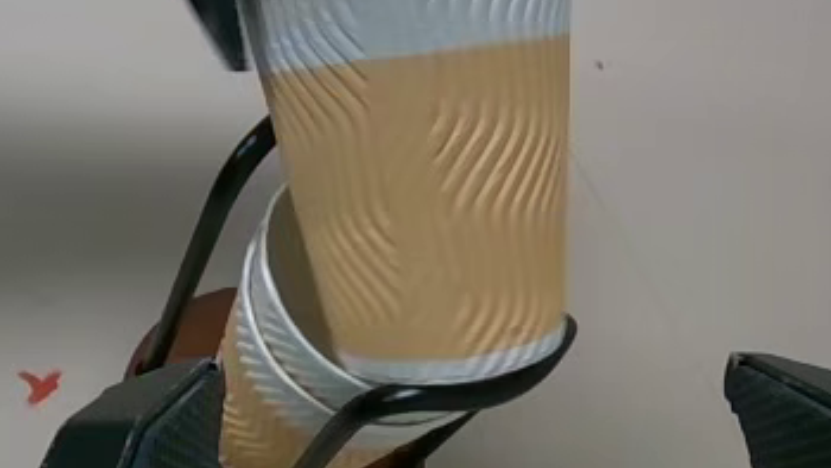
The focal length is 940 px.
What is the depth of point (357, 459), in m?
0.253
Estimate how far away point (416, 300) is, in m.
0.199
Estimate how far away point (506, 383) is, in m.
0.208
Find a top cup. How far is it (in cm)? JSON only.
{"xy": [414, 62], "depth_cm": 17.6}
